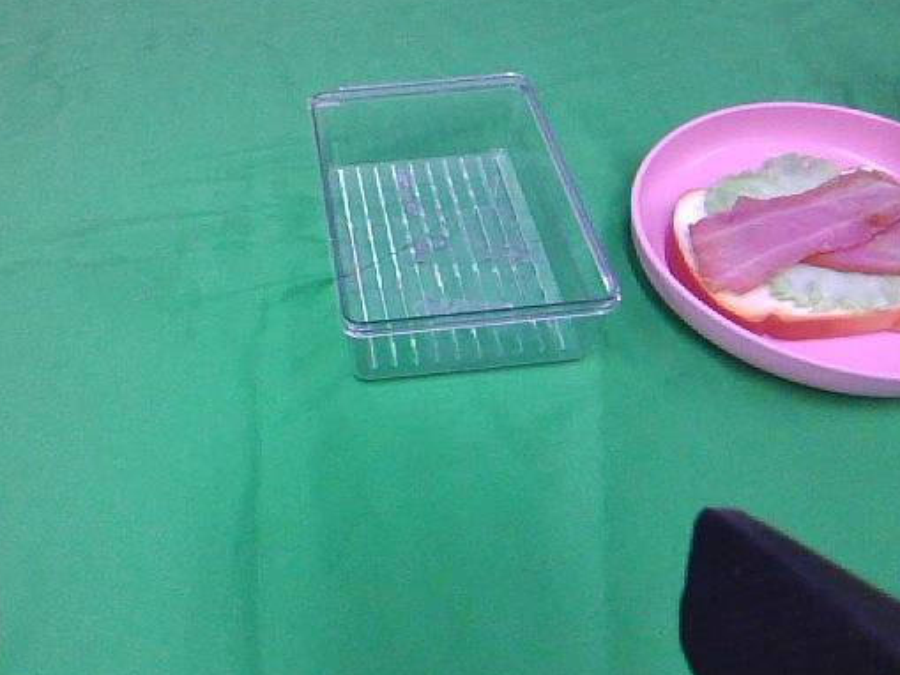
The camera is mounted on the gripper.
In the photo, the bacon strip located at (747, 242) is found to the right of the gripper.
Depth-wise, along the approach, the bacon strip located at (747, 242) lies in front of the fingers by 0.343 meters.
